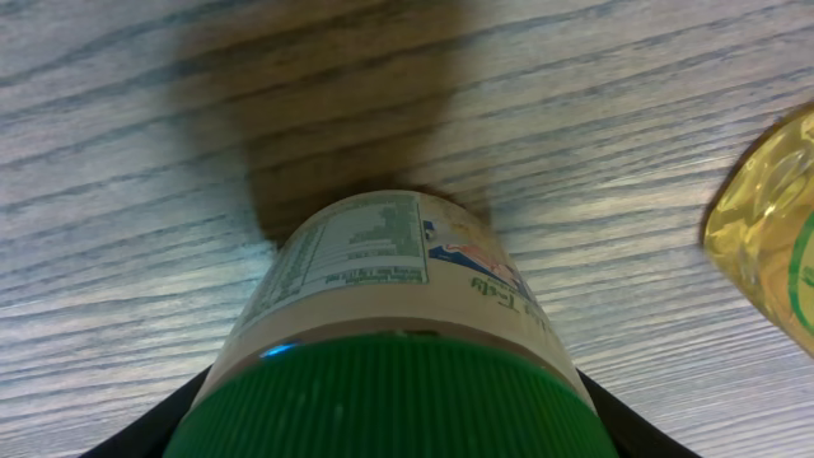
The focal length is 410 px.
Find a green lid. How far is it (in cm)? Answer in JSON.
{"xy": [383, 395], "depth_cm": 5.1}
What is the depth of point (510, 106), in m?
0.098
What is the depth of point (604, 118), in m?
0.103
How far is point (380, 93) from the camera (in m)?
0.092
